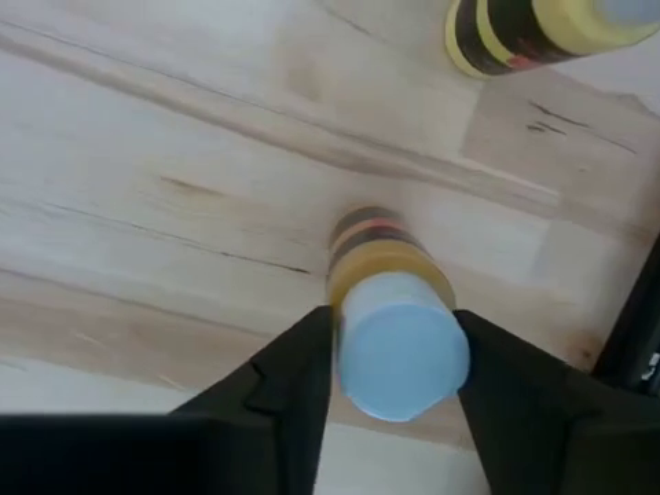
Could you estimate how far pixel (593, 26) is from the camera in centimeters? Digits only.
Answer: 9.8
Could you estimate how far the white cap near (389, 330) is from the camera in centimeters? Digits only.
Answer: 9.0
Could you estimate how far pixel (366, 260) is from the camera in centimeters? Digits only.
Answer: 12.3
Could you estimate how far pixel (303, 48) is from the camera in centimeters? Digits only.
Answer: 16.4
Could you estimate how far pixel (648, 355) is from the camera in centimeters? Digits only.
Answer: 19.6
